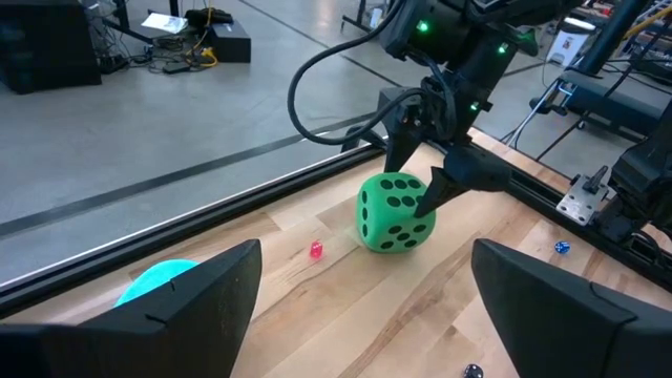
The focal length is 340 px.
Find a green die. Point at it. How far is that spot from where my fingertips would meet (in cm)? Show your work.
Where the fingertips would meet: at (370, 251), depth: about 11.0 cm
Green die: at (393, 231), depth: about 41.2 cm
Forward = object depth - fingertip depth = 41.2 - 11.0 = 30.2 cm
Right of the fingertips: about 5.5 cm
Down from the fingertips: about 2.9 cm
Total distance = sqrt(forward^2 + right^2 + down^2) = sqrt(30.2^2 + 5.5^2 + 2.9^2) = 30.8 cm
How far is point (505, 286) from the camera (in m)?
0.088
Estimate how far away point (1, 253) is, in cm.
122.8
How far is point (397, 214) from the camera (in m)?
0.397
